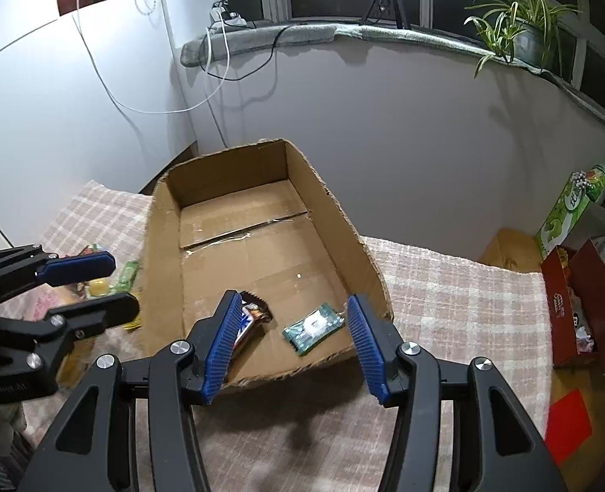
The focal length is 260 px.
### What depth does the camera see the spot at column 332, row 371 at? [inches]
7.4 inches

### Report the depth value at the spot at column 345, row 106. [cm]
51.6 centimetres

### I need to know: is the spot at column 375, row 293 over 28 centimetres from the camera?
no

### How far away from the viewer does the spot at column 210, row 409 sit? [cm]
16.9 centimetres

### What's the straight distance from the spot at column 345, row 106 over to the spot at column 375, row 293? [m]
0.486 metres

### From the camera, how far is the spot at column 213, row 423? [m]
0.162 metres

